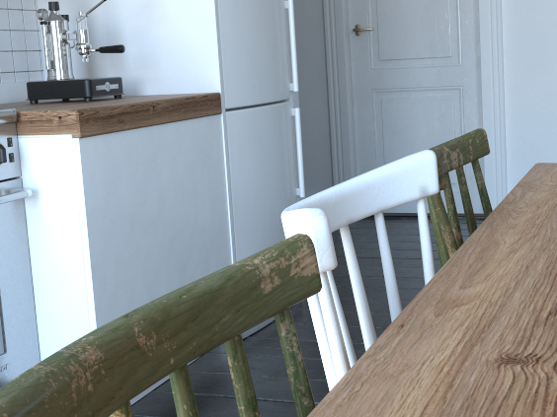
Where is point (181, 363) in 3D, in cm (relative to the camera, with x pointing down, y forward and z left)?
(11, 63, 7)

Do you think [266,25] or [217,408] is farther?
[266,25]

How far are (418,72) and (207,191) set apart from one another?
246 centimetres

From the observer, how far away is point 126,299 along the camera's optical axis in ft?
8.08

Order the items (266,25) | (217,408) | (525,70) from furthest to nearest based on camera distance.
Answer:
(525,70), (266,25), (217,408)

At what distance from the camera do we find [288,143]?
11.3 ft

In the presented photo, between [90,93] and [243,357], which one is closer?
[243,357]

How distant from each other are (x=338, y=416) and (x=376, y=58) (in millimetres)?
4589

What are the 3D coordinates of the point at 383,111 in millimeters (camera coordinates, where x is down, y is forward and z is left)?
(-575, 5114, -625)

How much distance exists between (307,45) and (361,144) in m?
0.67

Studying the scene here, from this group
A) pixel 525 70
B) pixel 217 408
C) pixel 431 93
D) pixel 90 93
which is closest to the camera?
pixel 217 408

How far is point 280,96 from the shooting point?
3357 millimetres

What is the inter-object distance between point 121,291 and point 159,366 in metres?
1.86

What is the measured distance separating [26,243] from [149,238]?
353 mm

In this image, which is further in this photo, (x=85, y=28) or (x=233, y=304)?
(x=85, y=28)

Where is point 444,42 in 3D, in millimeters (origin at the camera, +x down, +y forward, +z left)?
(-952, 4892, -953)

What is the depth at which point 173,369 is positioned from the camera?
625mm

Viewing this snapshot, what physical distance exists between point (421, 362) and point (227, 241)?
2295 mm

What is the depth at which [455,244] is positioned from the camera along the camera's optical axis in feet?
4.25

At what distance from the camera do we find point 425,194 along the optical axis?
1177mm

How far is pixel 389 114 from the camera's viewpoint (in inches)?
201

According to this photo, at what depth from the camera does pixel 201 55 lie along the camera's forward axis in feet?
9.67

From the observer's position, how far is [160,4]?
2.97m
